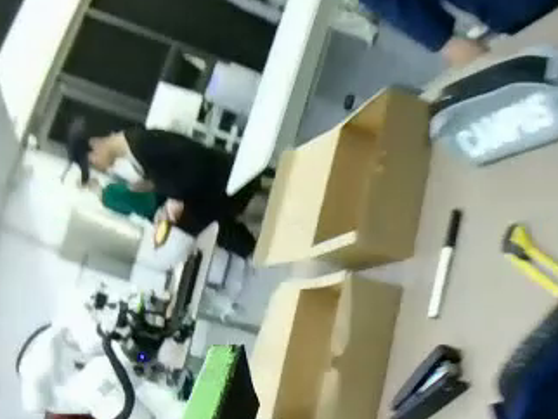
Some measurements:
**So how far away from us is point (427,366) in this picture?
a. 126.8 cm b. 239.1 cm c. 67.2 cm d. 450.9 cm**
c

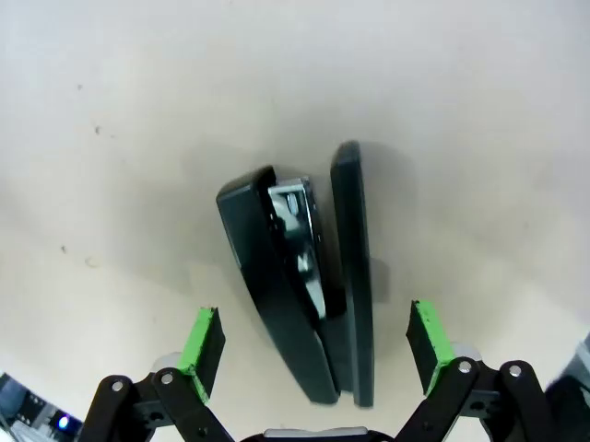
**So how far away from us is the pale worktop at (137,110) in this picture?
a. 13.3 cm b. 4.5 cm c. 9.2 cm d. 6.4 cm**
a

